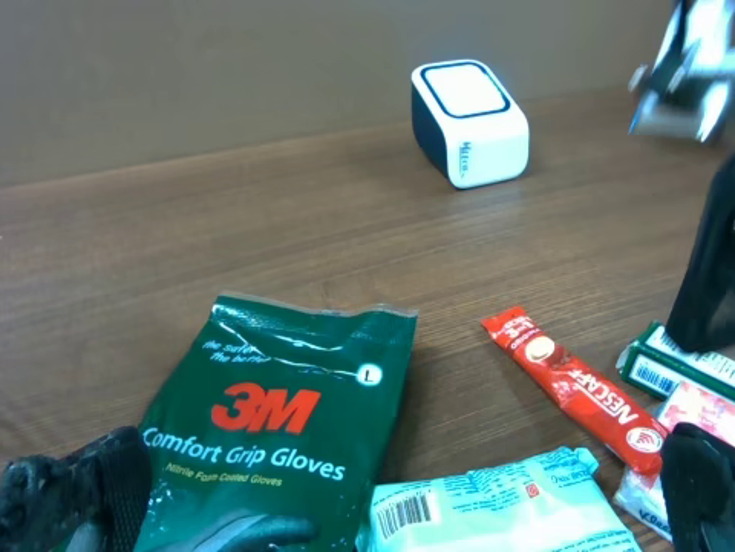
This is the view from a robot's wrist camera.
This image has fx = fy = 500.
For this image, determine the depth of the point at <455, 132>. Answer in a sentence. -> It's about 17.8 inches away.
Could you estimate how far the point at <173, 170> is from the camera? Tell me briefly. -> About 21.7 inches.
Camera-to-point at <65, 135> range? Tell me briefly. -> Approximately 21.0 inches.
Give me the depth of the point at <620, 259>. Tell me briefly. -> Depth: 14.9 inches.
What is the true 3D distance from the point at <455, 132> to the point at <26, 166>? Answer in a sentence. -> My estimate is 17.4 inches.
